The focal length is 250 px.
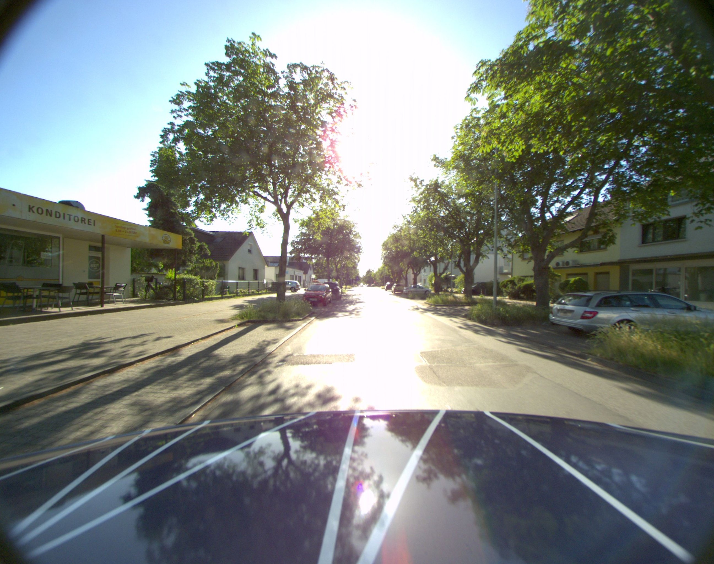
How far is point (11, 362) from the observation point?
4.48 m

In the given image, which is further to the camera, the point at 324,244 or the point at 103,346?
the point at 324,244

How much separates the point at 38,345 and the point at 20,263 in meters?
8.13

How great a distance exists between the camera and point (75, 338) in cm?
606

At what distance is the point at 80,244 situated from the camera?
10612 mm

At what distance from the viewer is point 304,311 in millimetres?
11849

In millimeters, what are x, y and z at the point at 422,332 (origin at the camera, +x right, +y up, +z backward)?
(2129, -1562, -8267)

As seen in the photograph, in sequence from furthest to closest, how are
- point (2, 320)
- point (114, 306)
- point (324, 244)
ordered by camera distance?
point (324, 244) → point (114, 306) → point (2, 320)

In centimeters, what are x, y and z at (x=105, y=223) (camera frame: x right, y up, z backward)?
(-913, 223, -906)

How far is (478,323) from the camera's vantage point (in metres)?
10.7

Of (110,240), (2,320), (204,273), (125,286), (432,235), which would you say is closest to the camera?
(2,320)

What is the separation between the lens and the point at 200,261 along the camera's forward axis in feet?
66.4

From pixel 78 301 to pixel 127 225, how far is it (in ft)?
13.4

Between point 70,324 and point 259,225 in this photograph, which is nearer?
point 70,324

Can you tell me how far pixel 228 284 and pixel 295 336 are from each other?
1751 cm

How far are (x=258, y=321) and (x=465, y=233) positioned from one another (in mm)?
16838

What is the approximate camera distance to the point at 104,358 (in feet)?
16.1

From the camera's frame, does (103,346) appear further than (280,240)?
No

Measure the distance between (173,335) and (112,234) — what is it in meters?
5.72

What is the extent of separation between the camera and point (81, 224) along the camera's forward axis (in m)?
8.33

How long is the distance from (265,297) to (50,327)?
14.7 meters

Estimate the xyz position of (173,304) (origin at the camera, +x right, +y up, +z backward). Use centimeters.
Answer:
(-899, -94, -1218)

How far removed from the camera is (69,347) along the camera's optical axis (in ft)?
17.8
